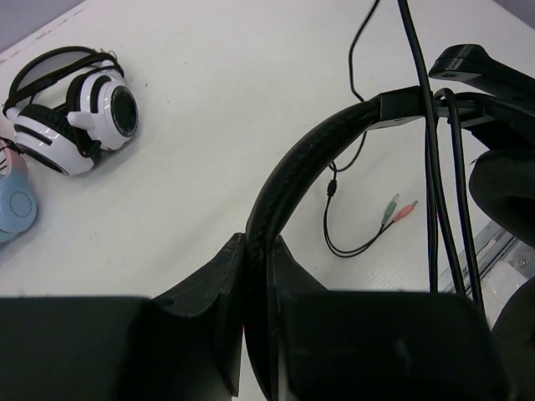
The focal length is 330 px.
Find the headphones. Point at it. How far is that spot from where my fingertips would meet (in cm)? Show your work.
Where the fingertips would meet: pixel (257, 240), depth ≈ 14.9 cm
Headphones: pixel (65, 137), depth ≈ 37.9 cm
Forward = object depth - fingertip depth = 37.9 - 14.9 = 23.0 cm
Right of the fingertips ≈ -23.4 cm
Down from the fingertips ≈ -9.5 cm
Distance = √(forward² + right² + down²) = √(23.0² + (-23.4)² + (-9.5)²) = 34.2 cm
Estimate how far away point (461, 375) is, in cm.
3.0
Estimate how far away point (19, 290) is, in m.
0.411
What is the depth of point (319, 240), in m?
0.430
